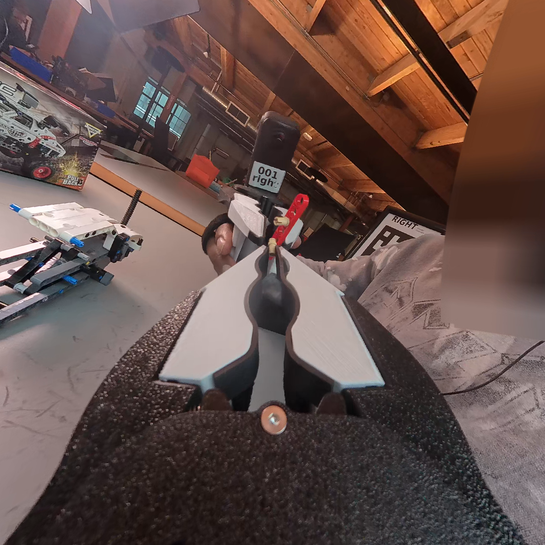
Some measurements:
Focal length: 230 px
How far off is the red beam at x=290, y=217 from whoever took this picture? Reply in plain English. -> The camera is 0.5 ft from the red beam at x=290, y=217.
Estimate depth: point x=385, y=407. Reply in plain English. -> It's 0.2 ft away.
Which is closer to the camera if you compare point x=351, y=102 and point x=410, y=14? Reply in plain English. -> Point x=410, y=14 is the nearer one.
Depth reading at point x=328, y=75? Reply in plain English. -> Roughly 11.1 ft.
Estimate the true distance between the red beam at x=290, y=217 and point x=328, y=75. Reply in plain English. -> It's about 14.5 ft.
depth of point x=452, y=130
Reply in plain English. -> It's roughly 10.8 ft from the lens.
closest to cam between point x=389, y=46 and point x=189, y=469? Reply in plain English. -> Point x=189, y=469 is nearer the lens.
